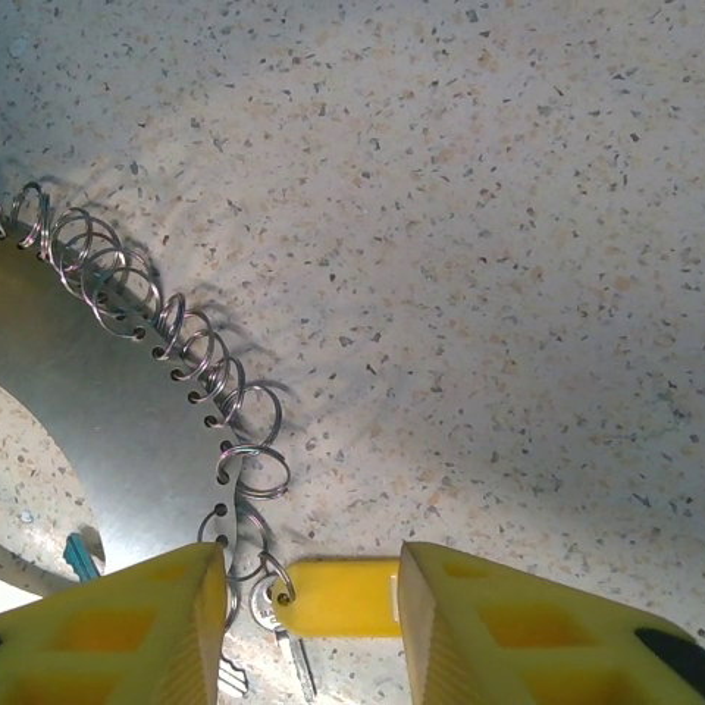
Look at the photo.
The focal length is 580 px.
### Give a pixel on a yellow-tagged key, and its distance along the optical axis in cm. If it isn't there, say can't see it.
(338, 598), 17.3cm

